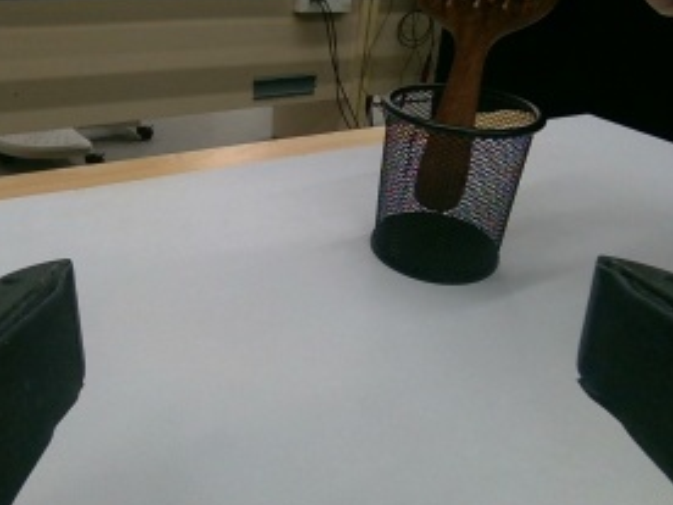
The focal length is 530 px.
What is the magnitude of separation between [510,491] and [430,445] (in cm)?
3.3

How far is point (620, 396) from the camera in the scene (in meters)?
0.089

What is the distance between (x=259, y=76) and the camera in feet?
4.951

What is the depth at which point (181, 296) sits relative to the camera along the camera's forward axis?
29.1cm

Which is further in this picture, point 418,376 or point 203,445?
point 418,376

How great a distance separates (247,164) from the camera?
18.09 inches

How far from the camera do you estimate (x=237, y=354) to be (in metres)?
0.257

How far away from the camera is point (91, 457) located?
198 mm

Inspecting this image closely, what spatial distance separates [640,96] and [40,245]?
3.792ft

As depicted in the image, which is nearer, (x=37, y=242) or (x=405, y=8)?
(x=37, y=242)

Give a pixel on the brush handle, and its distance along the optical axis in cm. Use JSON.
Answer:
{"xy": [462, 89], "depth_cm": 32.8}

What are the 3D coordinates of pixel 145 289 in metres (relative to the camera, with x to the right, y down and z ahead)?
(-0.110, 0.021, 0.293)

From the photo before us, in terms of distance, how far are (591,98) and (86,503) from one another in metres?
1.293

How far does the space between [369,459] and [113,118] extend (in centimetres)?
136.7

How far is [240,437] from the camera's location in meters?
0.215

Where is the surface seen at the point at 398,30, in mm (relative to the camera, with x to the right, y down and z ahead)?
(186, -685, 1656)

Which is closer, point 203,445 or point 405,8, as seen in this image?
point 203,445

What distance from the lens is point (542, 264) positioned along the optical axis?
14.26 inches
